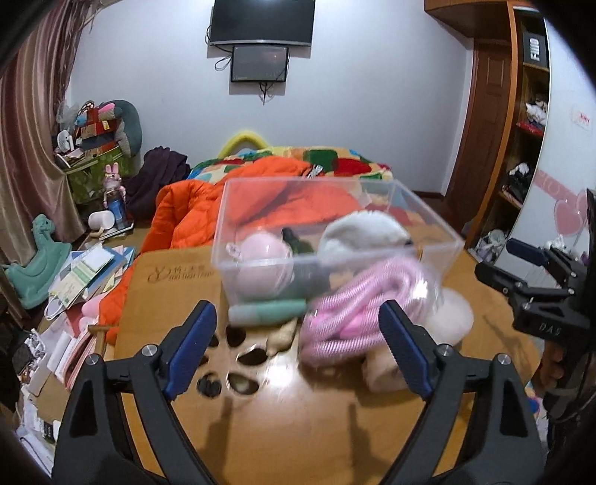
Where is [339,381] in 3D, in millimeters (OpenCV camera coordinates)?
(35, 119, 166)

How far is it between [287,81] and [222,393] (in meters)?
1.830

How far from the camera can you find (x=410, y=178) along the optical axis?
2157 mm

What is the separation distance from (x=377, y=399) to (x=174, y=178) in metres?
1.029

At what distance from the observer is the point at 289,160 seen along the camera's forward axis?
46.9cm

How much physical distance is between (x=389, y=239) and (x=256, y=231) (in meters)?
0.185

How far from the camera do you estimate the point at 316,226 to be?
0.341 meters

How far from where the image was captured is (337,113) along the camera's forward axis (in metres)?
1.643

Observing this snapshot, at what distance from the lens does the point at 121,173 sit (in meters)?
1.237

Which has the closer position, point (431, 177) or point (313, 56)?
point (313, 56)

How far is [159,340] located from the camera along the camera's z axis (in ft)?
0.579

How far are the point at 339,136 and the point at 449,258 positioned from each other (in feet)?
5.915

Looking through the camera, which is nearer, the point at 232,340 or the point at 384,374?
the point at 384,374

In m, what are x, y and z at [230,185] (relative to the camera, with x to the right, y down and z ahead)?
(-0.088, -0.072, 0.283)

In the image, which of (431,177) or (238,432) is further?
(431,177)

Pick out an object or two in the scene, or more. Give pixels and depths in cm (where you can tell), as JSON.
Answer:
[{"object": "mint green tube", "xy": [268, 311], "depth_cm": 19.9}, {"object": "white pouch", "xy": [364, 231], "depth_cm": 23.9}, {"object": "orange jacket", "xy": [189, 214], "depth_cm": 38.4}, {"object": "coiled pink rope", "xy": [350, 313]}, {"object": "wooden shelf", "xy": [536, 67]}, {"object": "clear plastic box", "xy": [439, 242]}]

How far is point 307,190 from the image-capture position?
1.022ft

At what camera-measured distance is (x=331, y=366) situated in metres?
0.177
